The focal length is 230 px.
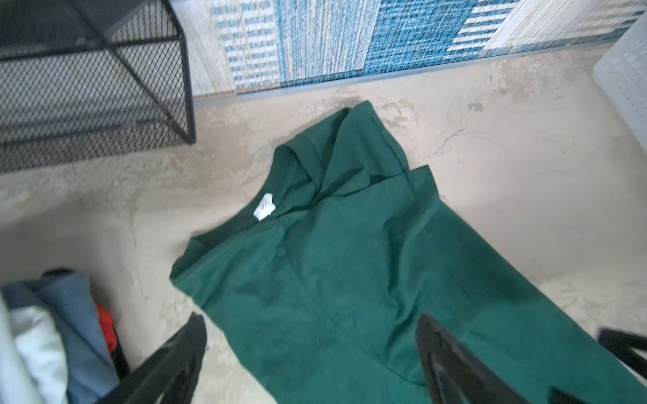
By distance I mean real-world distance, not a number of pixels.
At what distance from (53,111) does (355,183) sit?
1.335 ft

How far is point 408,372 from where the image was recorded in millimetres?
234

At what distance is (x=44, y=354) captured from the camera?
161mm

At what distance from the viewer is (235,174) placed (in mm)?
289

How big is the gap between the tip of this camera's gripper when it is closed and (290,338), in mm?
164

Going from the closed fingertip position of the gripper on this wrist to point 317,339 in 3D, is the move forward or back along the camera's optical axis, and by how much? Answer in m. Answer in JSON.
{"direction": "forward", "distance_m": 0.140}

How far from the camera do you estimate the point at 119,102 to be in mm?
306

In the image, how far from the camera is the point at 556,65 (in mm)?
369

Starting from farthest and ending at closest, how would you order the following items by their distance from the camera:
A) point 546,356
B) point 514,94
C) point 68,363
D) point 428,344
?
point 514,94, point 546,356, point 68,363, point 428,344

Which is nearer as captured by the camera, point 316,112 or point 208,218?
point 208,218

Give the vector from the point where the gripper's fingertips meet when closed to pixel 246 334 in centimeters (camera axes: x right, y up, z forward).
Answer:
(-6.6, -8.1, 13.5)

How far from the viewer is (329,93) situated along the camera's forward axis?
0.333 meters

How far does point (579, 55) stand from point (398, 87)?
32.3 cm

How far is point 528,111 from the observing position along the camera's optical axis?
0.340 m

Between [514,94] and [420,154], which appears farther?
[514,94]

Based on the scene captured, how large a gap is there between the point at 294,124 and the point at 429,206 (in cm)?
20.4

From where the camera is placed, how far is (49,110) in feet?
0.978

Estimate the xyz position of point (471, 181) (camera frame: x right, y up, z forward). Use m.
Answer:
(0.213, 0.018, 0.302)

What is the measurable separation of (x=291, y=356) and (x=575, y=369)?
30.5cm

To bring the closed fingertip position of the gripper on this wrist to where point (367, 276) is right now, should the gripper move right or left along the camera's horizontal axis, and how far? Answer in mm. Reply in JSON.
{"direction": "right", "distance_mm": 64}

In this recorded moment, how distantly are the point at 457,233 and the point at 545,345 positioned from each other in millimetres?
138

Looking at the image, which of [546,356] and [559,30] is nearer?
[546,356]

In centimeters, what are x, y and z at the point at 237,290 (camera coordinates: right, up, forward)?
(-7.8, -9.2, 23.5)

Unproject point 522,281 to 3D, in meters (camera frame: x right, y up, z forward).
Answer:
(0.246, -0.094, 0.264)

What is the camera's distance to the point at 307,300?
0.247 metres

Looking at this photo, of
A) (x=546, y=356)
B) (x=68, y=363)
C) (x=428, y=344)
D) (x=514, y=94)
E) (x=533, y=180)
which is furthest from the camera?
(x=514, y=94)

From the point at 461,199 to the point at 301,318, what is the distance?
9.64 inches
